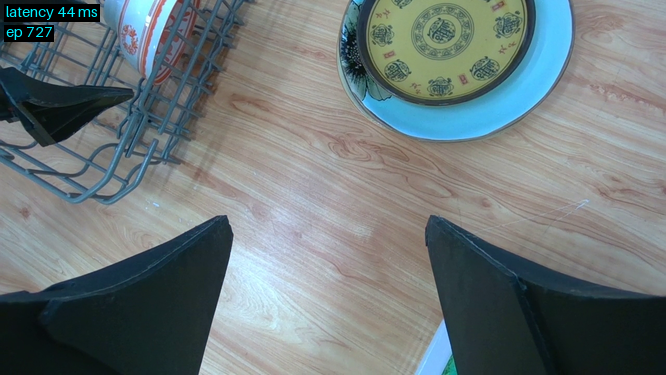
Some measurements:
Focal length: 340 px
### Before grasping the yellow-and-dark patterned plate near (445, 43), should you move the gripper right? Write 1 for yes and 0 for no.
1

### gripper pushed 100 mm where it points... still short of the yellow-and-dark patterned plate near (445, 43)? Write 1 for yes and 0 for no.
1

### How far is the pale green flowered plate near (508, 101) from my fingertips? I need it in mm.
221

